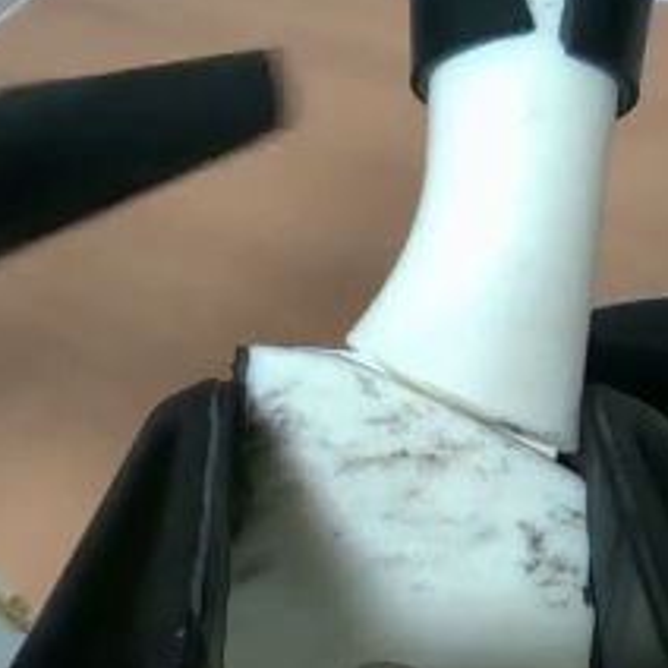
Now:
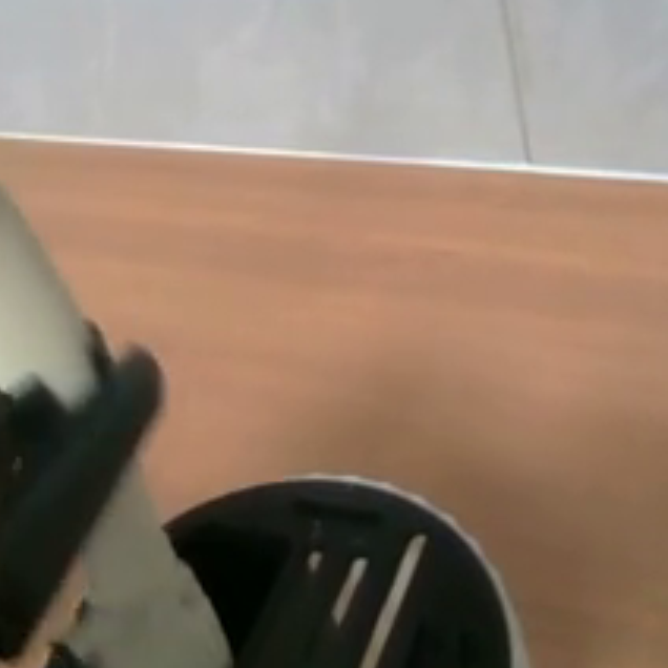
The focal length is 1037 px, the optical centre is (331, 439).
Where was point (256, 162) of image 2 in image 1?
out of view
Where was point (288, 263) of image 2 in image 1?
hidden
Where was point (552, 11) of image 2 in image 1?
out of view
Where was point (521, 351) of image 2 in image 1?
out of view
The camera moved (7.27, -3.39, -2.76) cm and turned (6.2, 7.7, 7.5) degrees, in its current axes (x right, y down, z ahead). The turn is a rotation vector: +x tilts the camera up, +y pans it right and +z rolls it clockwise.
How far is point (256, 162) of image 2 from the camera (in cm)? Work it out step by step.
Match in image 1: out of view, so can't triangulate
Estimated depth: about 87.3 cm
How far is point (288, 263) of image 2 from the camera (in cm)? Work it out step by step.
Match in image 1: hidden, so can't triangulate
Estimated depth: about 79.9 cm
